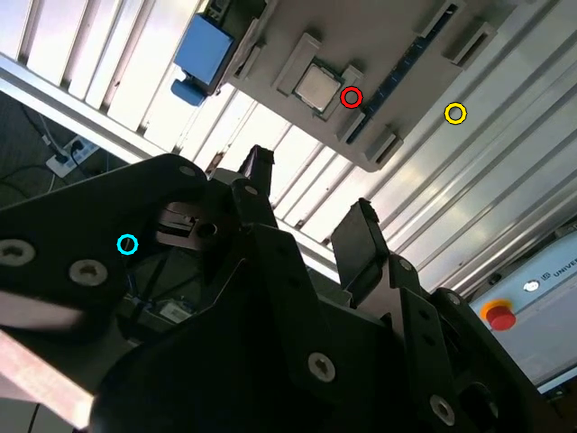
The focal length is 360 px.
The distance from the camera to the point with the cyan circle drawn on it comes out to three inches.
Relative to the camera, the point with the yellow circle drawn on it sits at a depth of fourteen inches.
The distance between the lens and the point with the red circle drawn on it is thirteen inches.
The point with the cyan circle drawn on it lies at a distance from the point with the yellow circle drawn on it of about fourteen inches.
